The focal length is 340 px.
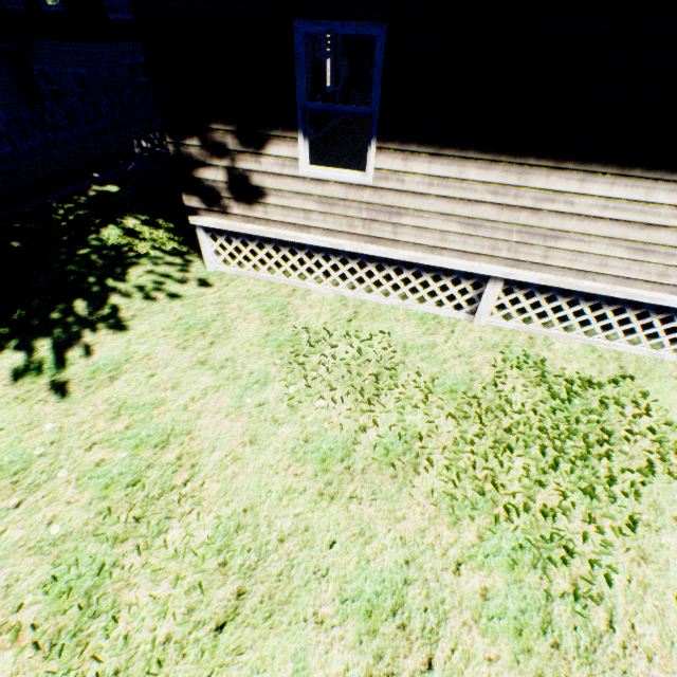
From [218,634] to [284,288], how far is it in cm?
475

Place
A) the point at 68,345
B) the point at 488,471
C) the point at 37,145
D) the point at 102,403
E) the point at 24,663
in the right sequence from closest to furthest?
1. the point at 24,663
2. the point at 488,471
3. the point at 102,403
4. the point at 68,345
5. the point at 37,145

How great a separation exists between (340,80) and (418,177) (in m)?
9.20

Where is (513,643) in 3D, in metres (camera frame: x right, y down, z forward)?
(1.39, 2.43, 2.70)

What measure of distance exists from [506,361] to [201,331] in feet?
15.0

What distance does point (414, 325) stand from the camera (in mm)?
5504

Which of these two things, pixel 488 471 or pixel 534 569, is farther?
pixel 488 471

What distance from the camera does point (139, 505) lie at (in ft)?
11.0

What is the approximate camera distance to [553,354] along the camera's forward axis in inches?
201

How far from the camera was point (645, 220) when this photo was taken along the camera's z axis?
3.98m

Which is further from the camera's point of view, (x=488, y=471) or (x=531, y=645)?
(x=488, y=471)

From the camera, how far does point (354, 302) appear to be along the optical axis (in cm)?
591

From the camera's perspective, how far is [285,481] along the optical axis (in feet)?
11.7

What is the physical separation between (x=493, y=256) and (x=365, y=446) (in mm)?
3163

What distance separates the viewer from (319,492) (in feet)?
11.5

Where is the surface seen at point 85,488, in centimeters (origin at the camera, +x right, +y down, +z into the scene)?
(-259, 153, 346)

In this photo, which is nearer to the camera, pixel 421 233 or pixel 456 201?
pixel 456 201

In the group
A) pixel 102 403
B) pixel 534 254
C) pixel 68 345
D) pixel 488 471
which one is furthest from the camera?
pixel 68 345

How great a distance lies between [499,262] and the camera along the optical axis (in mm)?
4797

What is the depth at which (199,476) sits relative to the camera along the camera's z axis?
141 inches

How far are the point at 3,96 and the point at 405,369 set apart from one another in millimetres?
23019

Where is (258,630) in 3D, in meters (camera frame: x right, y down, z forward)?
(-0.64, 2.33, 2.70)

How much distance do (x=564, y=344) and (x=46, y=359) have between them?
763cm
